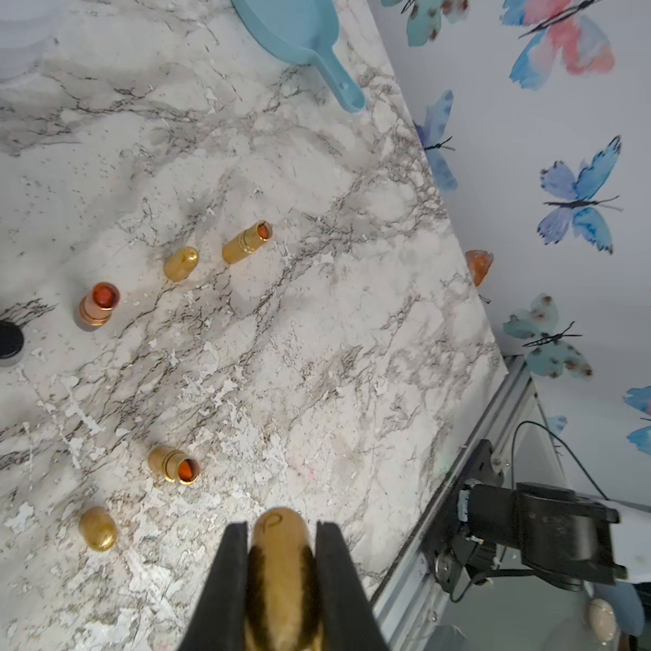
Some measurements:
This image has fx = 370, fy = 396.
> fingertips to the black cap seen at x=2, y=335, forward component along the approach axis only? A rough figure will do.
0.11 meters forward.
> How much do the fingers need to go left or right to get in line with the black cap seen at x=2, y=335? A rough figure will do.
My estimate is 0.14 meters to the left.
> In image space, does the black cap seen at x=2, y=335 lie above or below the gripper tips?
The black cap seen at x=2, y=335 appears above the gripper tips in the shot.
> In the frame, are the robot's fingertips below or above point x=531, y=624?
The robot's fingertips appear above point x=531, y=624 in the frame.
